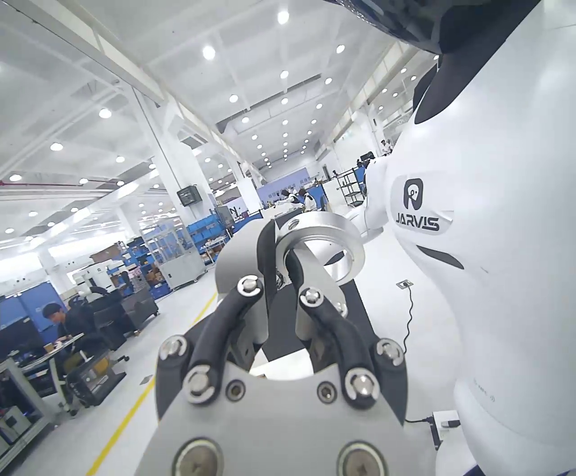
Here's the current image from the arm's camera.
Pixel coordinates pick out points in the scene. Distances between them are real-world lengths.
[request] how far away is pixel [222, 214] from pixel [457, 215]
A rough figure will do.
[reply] 7.5 metres
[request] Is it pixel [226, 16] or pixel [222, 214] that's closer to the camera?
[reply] Pixel [226, 16]
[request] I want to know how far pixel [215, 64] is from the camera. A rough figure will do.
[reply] 5.5 metres
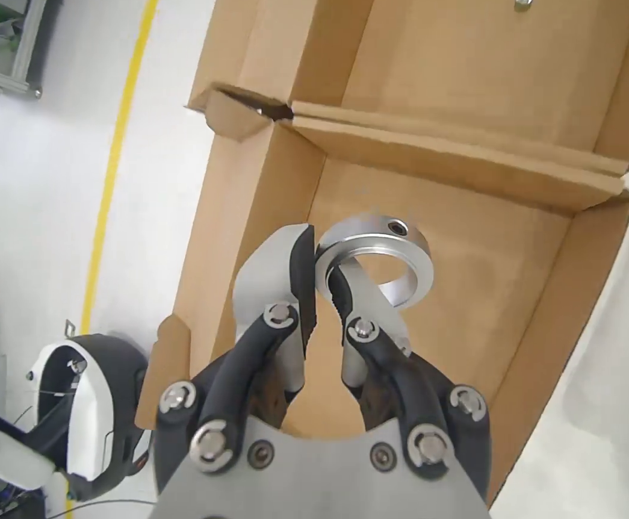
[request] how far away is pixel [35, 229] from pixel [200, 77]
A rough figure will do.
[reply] 2.5 metres
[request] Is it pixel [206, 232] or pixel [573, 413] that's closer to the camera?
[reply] Pixel [573, 413]
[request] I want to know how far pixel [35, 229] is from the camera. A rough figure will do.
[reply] 2.0 metres
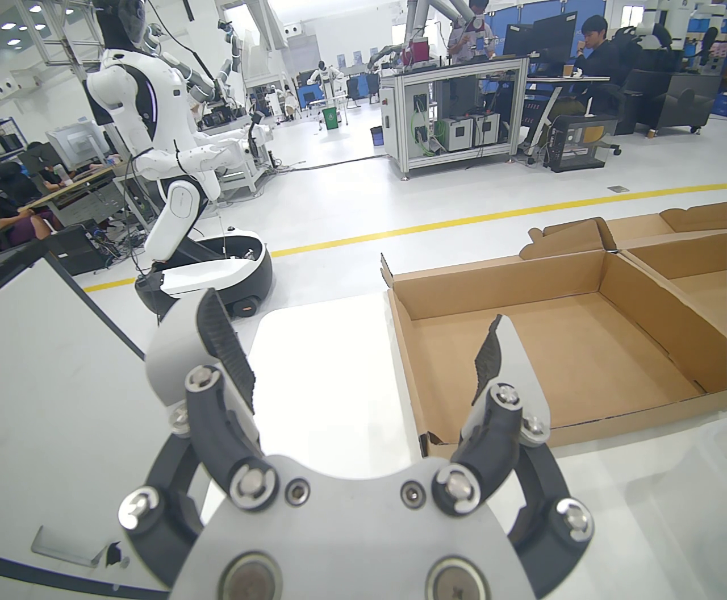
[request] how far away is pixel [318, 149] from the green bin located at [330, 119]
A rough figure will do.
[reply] 2.1 metres
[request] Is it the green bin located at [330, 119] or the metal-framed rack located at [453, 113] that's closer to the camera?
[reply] The metal-framed rack
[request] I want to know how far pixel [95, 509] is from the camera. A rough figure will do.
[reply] 0.4 metres
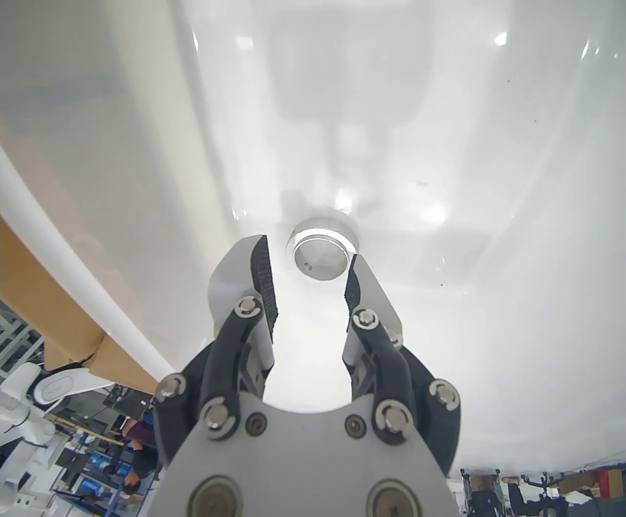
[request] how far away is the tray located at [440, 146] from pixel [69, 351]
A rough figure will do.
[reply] 0.5 metres
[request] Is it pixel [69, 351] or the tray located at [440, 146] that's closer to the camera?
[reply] The tray located at [440, 146]
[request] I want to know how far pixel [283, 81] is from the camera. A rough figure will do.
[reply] 0.1 metres
